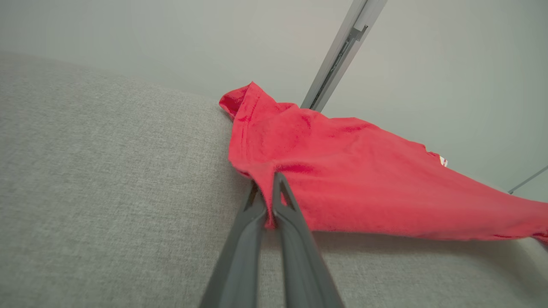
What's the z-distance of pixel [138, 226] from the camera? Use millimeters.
124 millimeters from the camera.
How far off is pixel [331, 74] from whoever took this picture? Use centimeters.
57.0 centimeters or so.
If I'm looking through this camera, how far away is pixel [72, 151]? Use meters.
The camera is 0.146 meters from pixel [72, 151].
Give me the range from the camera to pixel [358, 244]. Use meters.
It's about 0.170 meters away.
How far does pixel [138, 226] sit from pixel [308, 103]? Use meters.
Best guess: 0.579 meters.
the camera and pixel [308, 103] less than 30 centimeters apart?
No.
